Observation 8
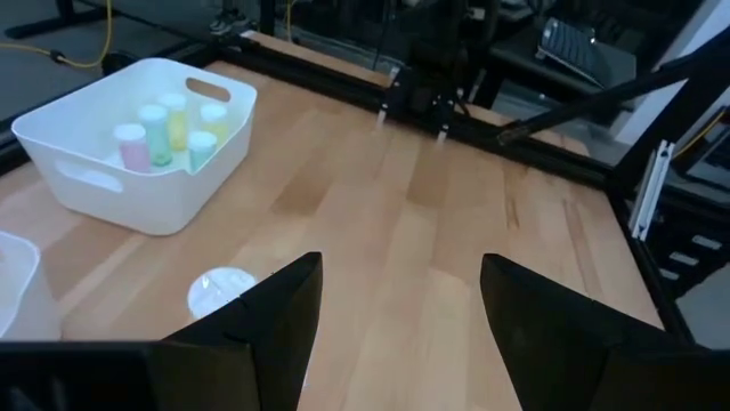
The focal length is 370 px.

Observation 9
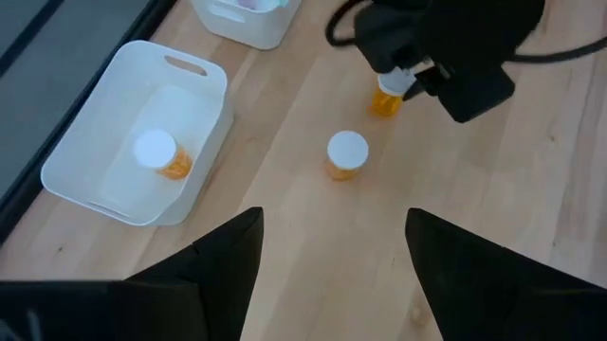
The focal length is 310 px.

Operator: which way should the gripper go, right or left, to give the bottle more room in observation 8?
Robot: right
